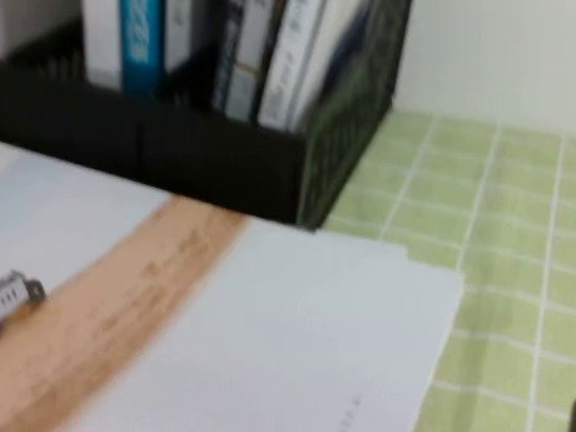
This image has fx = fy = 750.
Prompt: Locate a flat book with one point.
Response: (173, 357)

Prompt: Please tell me the depth of the spot at (51, 10) as seen from the camera. (in centimetres) Roughly is fine.
Response: 50

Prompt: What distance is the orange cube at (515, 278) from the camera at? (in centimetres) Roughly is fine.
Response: no orange cube visible

